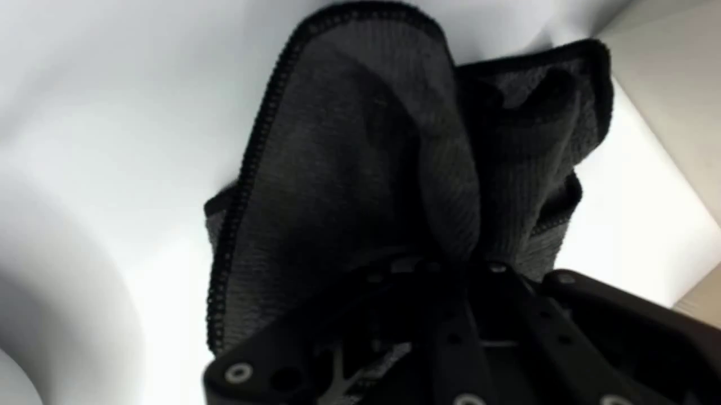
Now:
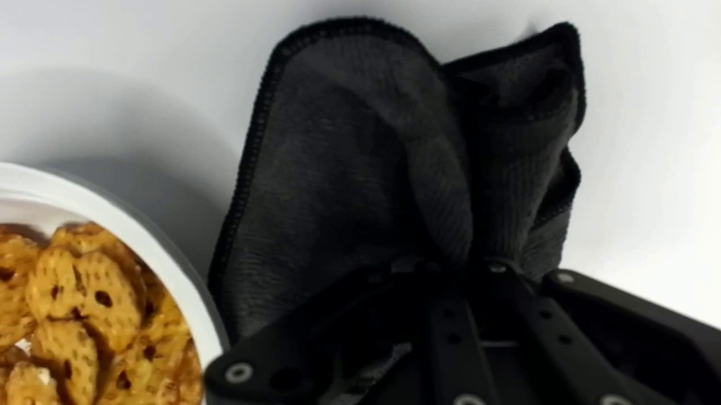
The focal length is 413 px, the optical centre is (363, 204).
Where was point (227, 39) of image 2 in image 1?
[130, 149]
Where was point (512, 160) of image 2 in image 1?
moved
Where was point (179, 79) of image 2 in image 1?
[64, 178]
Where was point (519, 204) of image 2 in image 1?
moved
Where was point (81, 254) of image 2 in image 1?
out of view
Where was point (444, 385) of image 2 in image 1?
on the gripper
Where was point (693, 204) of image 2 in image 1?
hidden
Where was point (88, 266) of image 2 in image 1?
out of view
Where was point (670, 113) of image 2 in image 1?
hidden
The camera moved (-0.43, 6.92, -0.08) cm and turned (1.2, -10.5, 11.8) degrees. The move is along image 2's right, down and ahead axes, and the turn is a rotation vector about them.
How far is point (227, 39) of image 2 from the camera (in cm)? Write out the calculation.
Same point in image 1: (130, 149)
Lens distortion: small
Without the rotation = (130, 149) rotated by (-1.2, 10.5, -11.8) degrees = (216, 199)
Disparity in y = 199 − 39 = 160 px
Pixels from centre = 199 − 204 = -5 px
Depth = (focal length × move down − pixels from centre × move ahead) / disparity = (413 × 6.92 − (-5) × (-0.08)) / 160 = (2857.96 − 0.4) / 160 = 2857.56 / 160 = 17.9 cm
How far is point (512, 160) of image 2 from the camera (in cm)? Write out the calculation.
Same point in image 1: it moved, so can't triangulate
Estimated depth ≈ 12.7 cm
